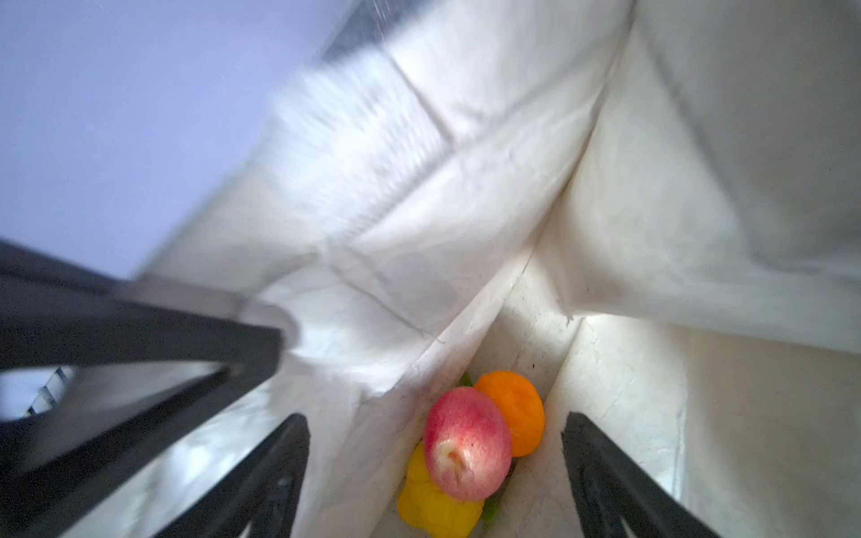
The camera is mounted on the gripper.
Operator: If a banner gradually covered the image from the bottom up, which of the yellow fruit seen at (446, 516) or the red apple would be hidden first?
Robot: The yellow fruit
Operator: Suppose the image is rotated 180 degrees. Which of the red apple or the yellow fruit seen at (446, 516) would end up nearer the top edge?
Robot: The yellow fruit
